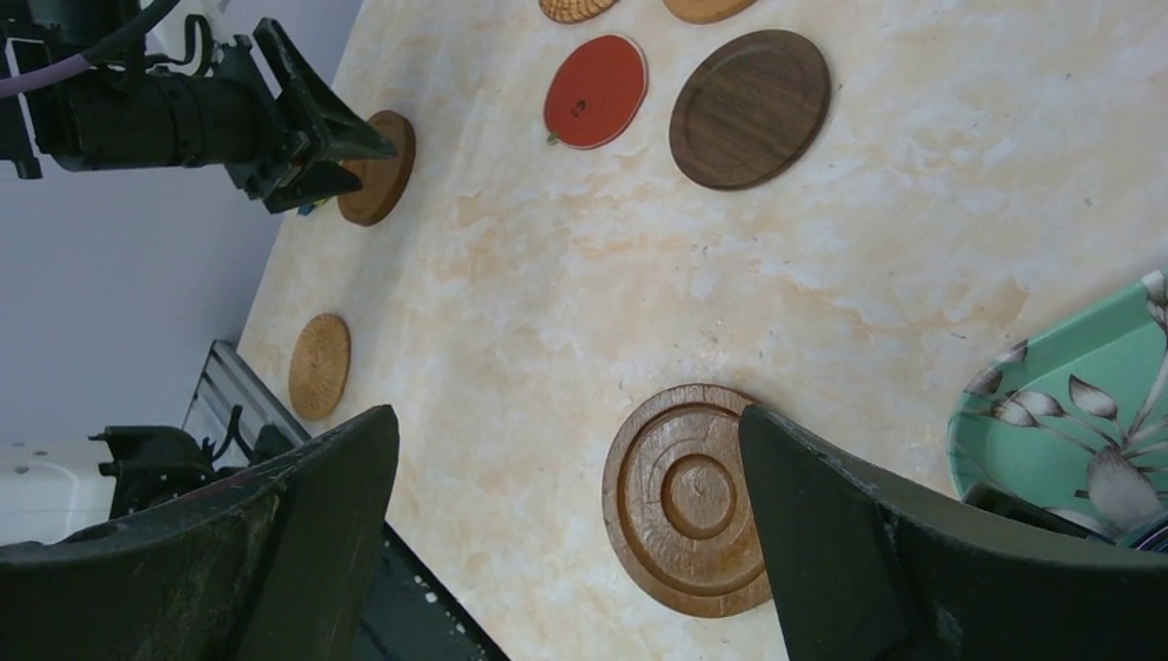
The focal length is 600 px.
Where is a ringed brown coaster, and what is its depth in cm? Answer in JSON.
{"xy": [679, 519], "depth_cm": 29.7}
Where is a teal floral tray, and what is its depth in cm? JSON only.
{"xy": [1059, 416], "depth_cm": 21.3}
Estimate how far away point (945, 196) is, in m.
0.254
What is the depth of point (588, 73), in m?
0.403
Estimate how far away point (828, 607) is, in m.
0.098
